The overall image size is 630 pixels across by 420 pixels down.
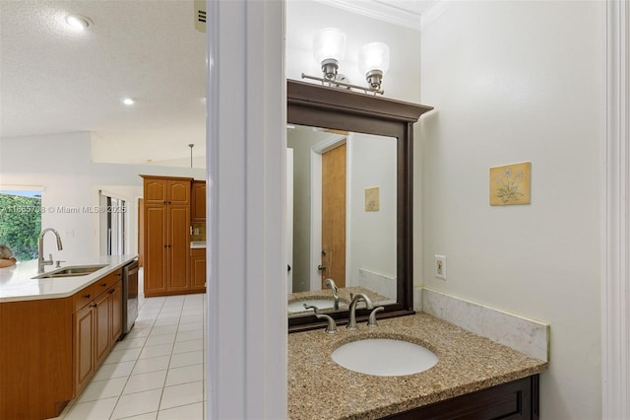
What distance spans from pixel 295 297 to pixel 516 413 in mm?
921

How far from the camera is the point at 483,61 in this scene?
133cm

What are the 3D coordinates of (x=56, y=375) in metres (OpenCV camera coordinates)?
(-1.73, 1.11, 2.09)

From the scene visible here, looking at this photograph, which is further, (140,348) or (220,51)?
(140,348)

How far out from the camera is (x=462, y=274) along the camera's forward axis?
143 centimetres

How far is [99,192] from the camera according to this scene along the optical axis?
571cm

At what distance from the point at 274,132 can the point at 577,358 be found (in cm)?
123

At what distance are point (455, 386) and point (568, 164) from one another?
811mm

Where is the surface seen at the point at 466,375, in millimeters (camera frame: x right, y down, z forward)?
(490, 535, 1011)

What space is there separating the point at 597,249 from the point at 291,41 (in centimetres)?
139

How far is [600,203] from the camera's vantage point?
95cm

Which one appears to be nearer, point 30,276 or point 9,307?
point 9,307

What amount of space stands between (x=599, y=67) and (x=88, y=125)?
6.08 metres

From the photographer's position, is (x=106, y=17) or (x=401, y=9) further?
(x=106, y=17)

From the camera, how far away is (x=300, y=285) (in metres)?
1.44

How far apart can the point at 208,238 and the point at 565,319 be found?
3.96 ft

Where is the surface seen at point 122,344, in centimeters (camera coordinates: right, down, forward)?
(-205, 143, 331)

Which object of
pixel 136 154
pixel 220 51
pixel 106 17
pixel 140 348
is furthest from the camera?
pixel 136 154

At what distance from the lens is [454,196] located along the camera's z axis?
1.46m

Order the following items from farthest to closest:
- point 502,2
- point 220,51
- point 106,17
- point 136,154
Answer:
point 136,154
point 106,17
point 502,2
point 220,51

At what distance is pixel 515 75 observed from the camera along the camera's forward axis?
1.20m

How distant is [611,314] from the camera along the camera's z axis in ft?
3.04

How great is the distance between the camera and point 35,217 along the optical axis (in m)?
5.22
